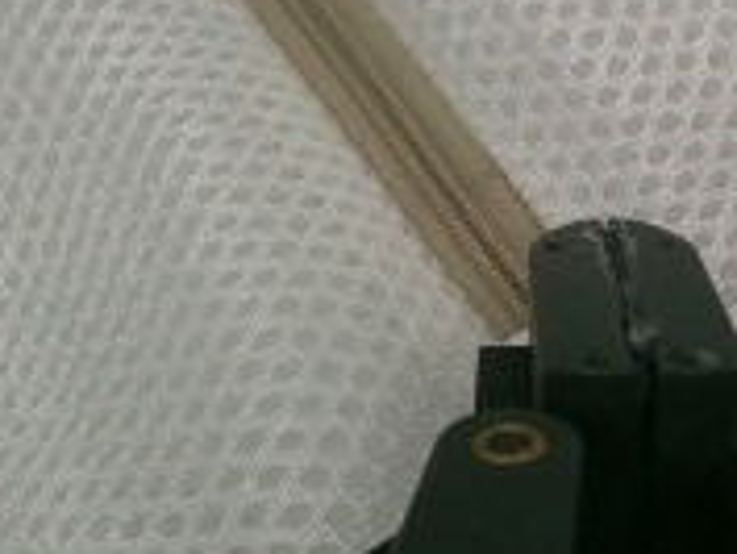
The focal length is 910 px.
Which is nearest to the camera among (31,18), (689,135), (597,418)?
(597,418)

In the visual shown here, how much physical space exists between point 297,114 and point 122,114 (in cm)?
2.3

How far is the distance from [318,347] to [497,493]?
0.136 ft

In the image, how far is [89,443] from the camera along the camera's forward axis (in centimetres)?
10.8

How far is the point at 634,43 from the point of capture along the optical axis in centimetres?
11.3

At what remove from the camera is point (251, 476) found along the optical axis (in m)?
0.099

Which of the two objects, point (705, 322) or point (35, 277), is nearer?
point (705, 322)

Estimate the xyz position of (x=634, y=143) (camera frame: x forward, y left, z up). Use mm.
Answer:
(107, -33, 16)

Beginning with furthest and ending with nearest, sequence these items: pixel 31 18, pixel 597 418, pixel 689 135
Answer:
pixel 31 18, pixel 689 135, pixel 597 418

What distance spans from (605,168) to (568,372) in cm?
4.2

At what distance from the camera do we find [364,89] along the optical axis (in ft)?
0.420

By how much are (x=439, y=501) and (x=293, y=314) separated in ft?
0.143

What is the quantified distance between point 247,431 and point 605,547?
1.66 inches

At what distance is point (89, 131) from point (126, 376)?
0.039 m

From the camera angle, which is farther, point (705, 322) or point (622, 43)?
point (622, 43)

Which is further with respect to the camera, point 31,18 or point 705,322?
point 31,18

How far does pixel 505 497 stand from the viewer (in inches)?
2.52

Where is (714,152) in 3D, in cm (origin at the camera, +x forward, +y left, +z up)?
(10.4, -4.2, 1.5)

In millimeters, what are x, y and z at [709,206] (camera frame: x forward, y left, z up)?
(102, -40, 8)

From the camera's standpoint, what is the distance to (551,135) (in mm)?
111

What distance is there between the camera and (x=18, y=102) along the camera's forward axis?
0.142m

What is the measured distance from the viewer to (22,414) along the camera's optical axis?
113mm

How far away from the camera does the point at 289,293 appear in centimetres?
10.6
